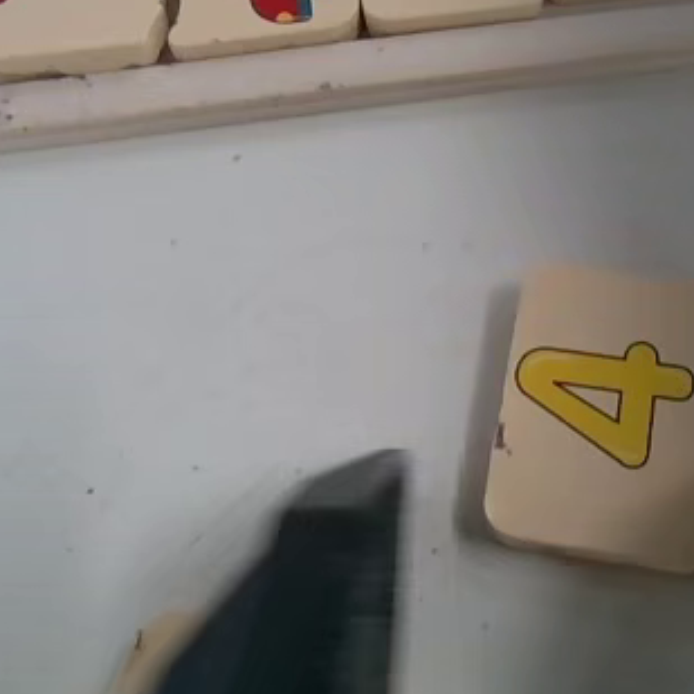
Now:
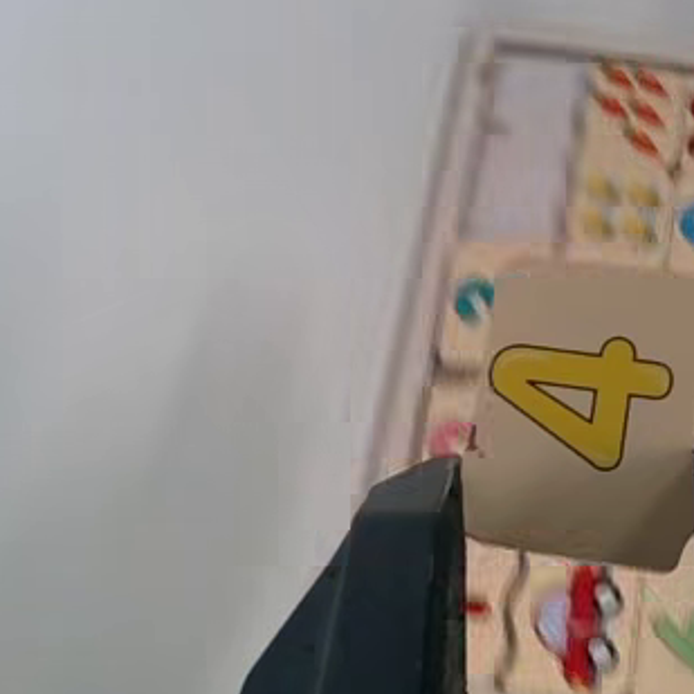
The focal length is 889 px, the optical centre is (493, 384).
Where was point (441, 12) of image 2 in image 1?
out of view
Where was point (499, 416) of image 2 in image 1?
moved
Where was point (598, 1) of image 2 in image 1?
out of view
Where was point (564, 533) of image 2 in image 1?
moved
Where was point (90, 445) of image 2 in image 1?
out of view
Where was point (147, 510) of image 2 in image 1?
out of view
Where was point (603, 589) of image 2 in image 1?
out of view
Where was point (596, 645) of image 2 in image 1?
out of view
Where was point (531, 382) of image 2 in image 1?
moved
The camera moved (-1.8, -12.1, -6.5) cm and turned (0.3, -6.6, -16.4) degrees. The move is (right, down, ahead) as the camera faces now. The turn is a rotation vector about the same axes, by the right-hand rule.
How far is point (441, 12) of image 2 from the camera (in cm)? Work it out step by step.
Match in image 1: out of view, so can't triangulate
Depth by eye ≈ 27.2 cm
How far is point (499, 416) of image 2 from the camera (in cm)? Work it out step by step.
Match in image 1: it moved, so can't triangulate
Depth by eye ≈ 10.0 cm
